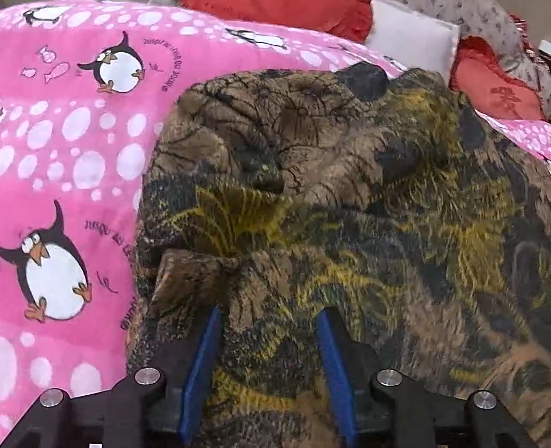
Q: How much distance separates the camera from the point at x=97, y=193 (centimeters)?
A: 14.6 centimeters
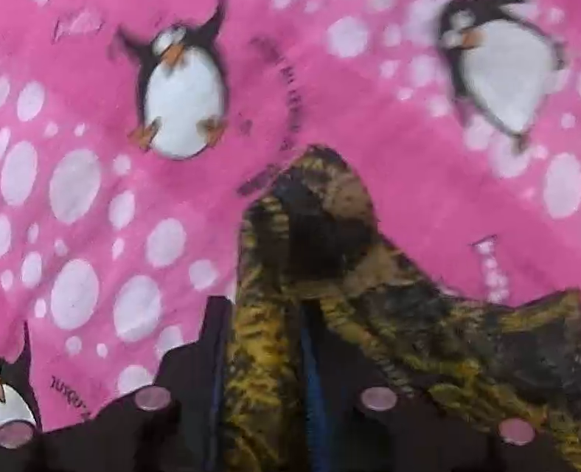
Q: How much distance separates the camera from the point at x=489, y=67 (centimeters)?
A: 13.9 centimeters
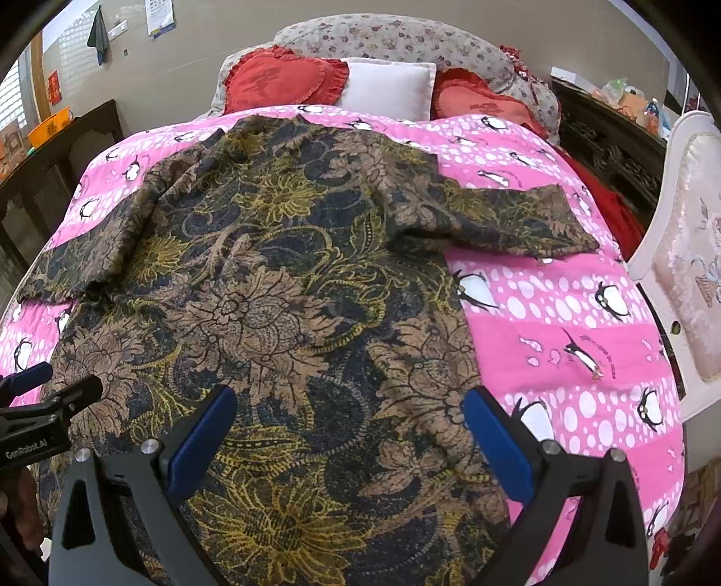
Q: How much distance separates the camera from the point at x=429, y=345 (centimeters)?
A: 18.8 centimeters
